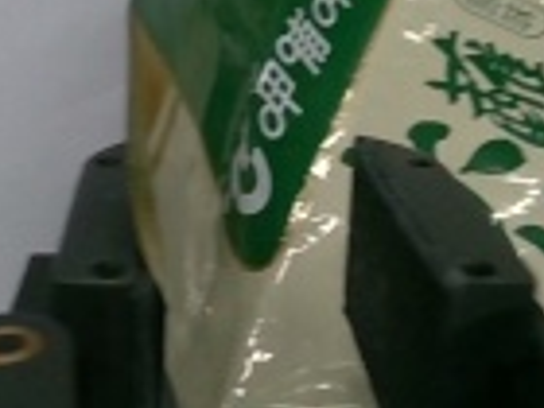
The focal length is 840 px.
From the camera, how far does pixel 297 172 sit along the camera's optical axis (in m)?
0.13

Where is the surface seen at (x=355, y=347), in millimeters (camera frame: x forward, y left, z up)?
(119, -11, -20)

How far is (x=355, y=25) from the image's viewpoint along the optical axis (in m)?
0.14

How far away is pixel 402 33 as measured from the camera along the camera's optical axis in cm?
14.8

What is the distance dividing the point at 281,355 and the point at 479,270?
1.82 inches

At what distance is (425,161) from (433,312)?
23 millimetres

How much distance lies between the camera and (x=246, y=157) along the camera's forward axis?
0.12 meters

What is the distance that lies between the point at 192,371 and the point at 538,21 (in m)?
0.09

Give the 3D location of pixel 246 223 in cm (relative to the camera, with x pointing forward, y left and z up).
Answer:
(12.2, 0.4, -0.3)

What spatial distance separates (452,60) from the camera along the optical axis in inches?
5.77

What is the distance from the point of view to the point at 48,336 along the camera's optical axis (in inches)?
2.73

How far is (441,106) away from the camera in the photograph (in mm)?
142

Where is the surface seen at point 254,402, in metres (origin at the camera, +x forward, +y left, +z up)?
(0.114, 0.003, -0.026)

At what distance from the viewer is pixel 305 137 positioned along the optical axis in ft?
0.42

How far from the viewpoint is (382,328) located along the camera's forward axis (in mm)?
88

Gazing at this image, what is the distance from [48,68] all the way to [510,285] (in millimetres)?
86
